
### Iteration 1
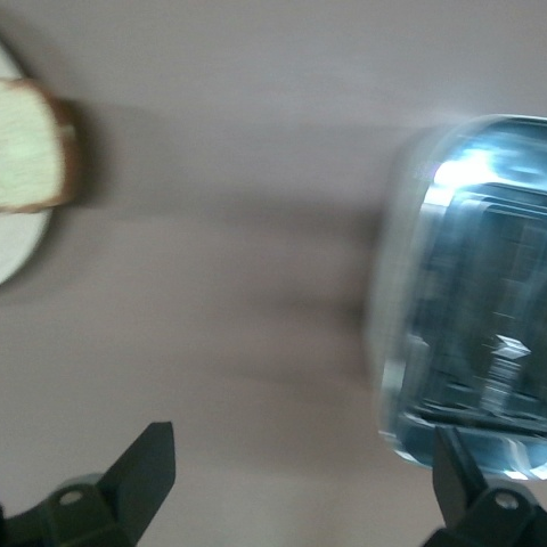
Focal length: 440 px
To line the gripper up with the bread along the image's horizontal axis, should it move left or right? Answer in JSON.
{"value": "left"}

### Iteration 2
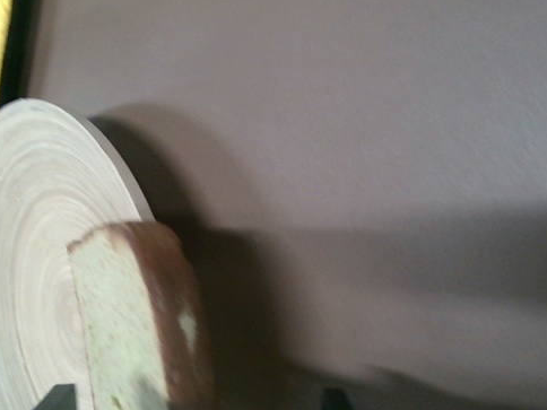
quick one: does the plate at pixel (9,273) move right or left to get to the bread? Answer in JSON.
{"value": "right"}
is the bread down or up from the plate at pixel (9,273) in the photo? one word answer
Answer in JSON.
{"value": "down"}
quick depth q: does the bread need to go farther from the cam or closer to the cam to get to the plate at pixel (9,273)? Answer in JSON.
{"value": "farther"}
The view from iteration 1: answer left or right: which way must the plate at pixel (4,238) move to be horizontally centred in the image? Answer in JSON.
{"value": "right"}
